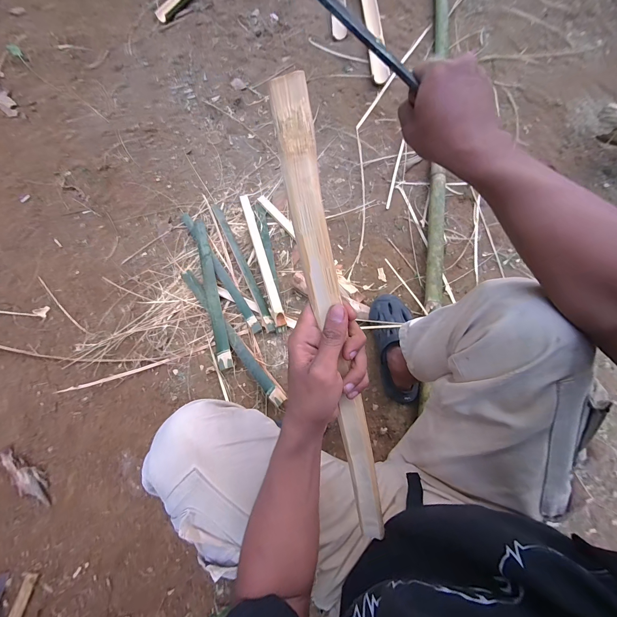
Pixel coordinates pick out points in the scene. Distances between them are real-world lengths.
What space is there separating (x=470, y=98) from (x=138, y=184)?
3.469ft

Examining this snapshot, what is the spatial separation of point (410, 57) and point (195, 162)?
1034 millimetres

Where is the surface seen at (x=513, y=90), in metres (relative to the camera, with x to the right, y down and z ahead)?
(0.864, -0.920, 1.161)

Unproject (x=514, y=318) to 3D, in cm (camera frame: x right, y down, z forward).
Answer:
(22.0, 1.0, 29.4)

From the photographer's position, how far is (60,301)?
31.95 inches

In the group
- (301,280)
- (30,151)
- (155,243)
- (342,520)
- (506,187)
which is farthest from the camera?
(30,151)

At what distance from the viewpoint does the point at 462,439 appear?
0.372 metres

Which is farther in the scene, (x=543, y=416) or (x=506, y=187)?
(x=543, y=416)

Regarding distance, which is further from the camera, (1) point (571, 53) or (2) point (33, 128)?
(1) point (571, 53)

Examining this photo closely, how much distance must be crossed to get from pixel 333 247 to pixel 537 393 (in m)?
0.696

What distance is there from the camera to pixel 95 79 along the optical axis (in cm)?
115.5

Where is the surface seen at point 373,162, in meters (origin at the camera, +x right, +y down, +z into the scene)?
(0.239, -0.540, 1.020)

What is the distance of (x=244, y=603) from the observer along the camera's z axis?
27.3 centimetres

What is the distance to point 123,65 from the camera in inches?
46.81

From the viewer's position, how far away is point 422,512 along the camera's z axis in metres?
0.355

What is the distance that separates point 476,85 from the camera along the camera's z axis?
26.3 centimetres

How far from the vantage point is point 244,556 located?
291 millimetres

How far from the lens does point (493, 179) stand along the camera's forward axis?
10.60 inches

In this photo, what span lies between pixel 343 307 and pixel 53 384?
2.904 feet

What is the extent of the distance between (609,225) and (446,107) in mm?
179

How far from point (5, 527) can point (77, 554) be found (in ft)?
0.620

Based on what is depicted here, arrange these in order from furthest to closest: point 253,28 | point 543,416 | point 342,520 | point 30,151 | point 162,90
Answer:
point 253,28
point 162,90
point 30,151
point 342,520
point 543,416

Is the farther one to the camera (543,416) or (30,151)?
(30,151)
